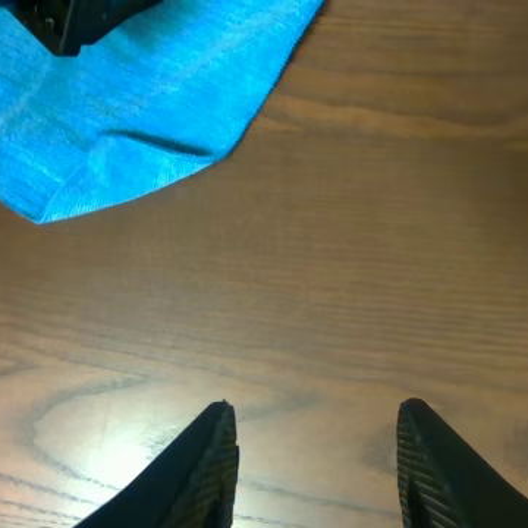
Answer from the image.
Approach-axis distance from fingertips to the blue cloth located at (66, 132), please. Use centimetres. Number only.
26.9

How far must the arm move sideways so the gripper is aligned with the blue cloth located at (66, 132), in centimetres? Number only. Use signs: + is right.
-17.4

